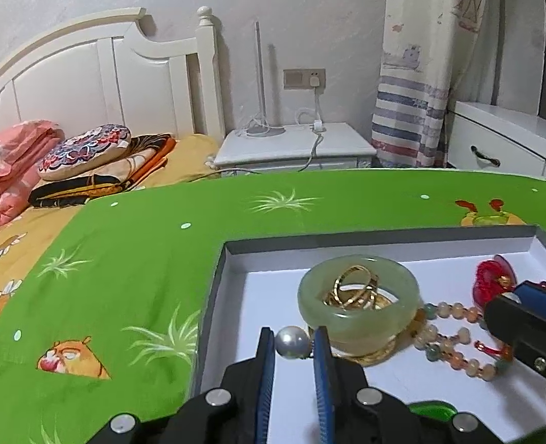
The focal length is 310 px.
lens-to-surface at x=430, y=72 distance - 76.6 centimeters
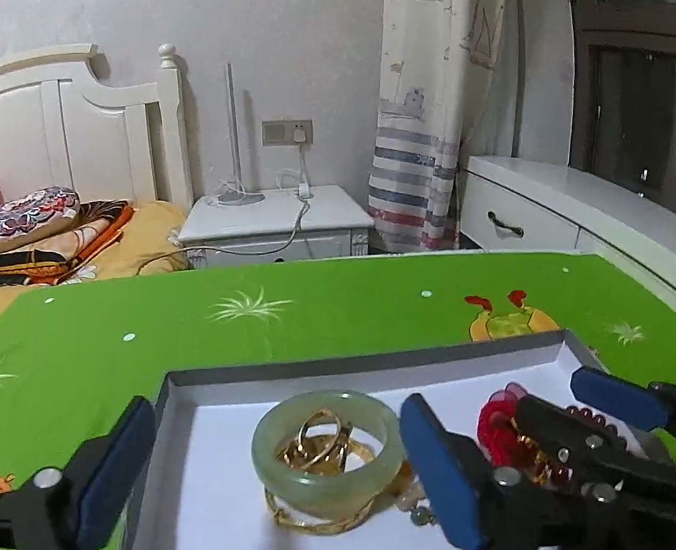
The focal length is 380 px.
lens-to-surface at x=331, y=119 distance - 124.7 centimeters
